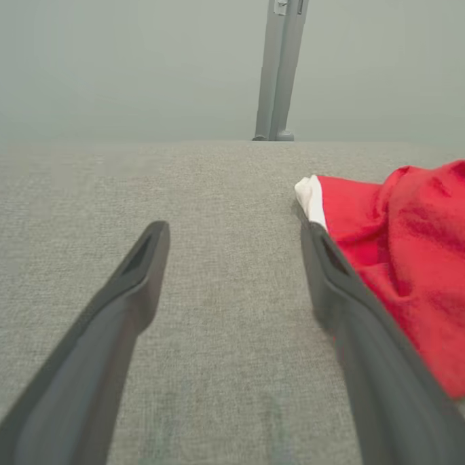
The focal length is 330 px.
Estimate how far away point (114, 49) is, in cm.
57.0
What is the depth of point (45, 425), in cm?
5.3
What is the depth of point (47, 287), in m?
0.199
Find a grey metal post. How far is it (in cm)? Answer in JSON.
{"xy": [289, 8], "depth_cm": 57.5}
